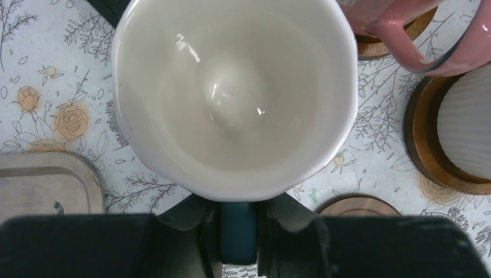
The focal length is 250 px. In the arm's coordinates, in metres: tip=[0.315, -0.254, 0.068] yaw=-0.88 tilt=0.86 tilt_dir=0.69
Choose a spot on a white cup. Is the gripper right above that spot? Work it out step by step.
White cup: at (234, 69)
Spot straight below the gripper: (243, 172)
Gap right in the picture ≈ -0.002 m
Gap up in the picture ≈ 0.049 m
Picture right, in the arm's axes = (cos(yaw), sin(yaw)) = (cos(-0.88), sin(-0.88)) = (0.637, -0.771)
Picture up, in the arm's axes = (-sin(yaw), cos(yaw)) = (0.771, 0.637)
Move = gap right × picture right + gap up × picture up = -0.002 × (0.637, -0.771) + 0.049 × (0.771, 0.637) = (0.037, 0.033) m
New position = tip + move = (0.315, -0.254) + (0.037, 0.033) = (0.352, -0.221) m
Length of the move = √(0.037² + 0.033²) = 0.050 m
Lined up (within 0.02 m)? 0.050 ≥ 0.02, so no
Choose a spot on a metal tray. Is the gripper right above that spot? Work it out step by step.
Metal tray: at (50, 183)
Spot straight below the gripper: (243, 172)
Gap right in the picture ≈ -0.160 m
Gap up in the picture ≈ -0.017 m
Picture right, in the arm's axes = (cos(yaw), sin(yaw)) = (cos(-0.88), sin(-0.88)) = (0.637, -0.771)
Picture up, in the arm's axes = (-sin(yaw), cos(yaw)) = (0.771, 0.637)
Move = gap right × picture right + gap up × picture up = -0.160 × (0.637, -0.771) + (-0.017) × (0.771, 0.637) = (-0.115, 0.113) m
New position = tip + move = (0.315, -0.254) + (-0.115, 0.113) = (0.200, -0.141) m
Length of the move = √((-0.115)² + 0.113²) = 0.161 m
Lined up (within 0.02 m)? 0.161 ≥ 0.02, so no
